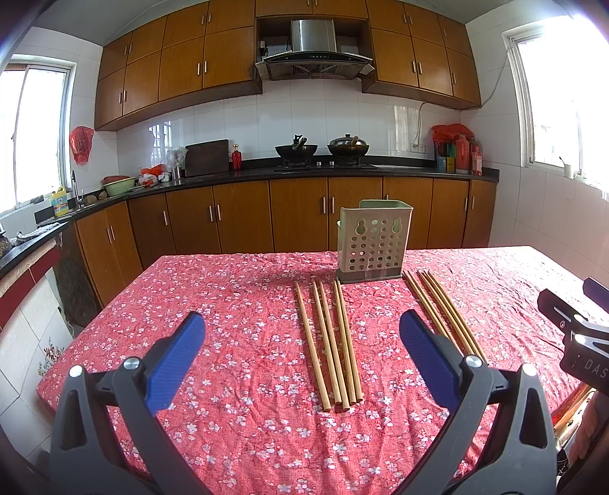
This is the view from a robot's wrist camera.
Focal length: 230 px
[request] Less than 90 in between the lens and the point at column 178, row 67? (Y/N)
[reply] Y
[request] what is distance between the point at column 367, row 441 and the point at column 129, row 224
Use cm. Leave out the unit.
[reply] 198.8
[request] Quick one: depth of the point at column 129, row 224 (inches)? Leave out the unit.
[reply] 58.2
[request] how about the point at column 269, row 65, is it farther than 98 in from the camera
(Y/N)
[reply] N
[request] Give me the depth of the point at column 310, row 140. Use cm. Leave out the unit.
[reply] 188.1
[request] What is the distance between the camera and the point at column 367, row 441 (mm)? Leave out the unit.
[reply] 157
